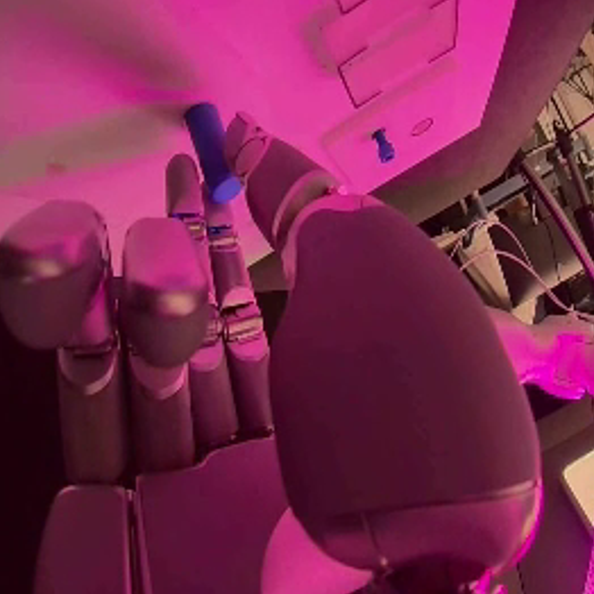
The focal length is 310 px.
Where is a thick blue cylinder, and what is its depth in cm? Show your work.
Position in the image: (202, 121)
Opposite edges: (198, 106), (228, 198)
Apparent span = √((228 - 198)² + (198 - 106)²) = 97 px
True span ≈ 4.0 cm
Distance = focal length · true span / apparent span = 310 · 4.0 / 97 = 12.8 cm
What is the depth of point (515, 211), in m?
1.285
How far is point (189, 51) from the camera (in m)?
0.115
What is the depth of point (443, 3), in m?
0.113
